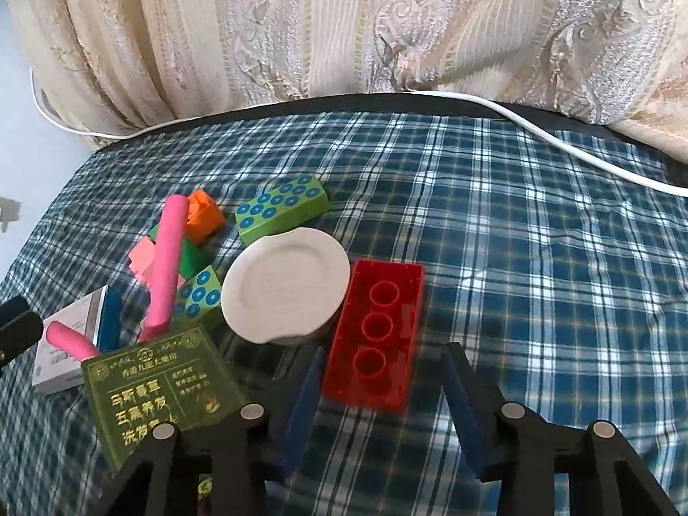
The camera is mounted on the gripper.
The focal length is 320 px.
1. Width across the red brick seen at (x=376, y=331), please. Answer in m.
0.032
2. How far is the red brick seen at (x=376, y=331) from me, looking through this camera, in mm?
127
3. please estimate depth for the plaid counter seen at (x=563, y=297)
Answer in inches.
5.8
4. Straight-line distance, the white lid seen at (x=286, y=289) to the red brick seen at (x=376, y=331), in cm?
4.8
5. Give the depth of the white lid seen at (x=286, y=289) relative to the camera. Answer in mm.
142
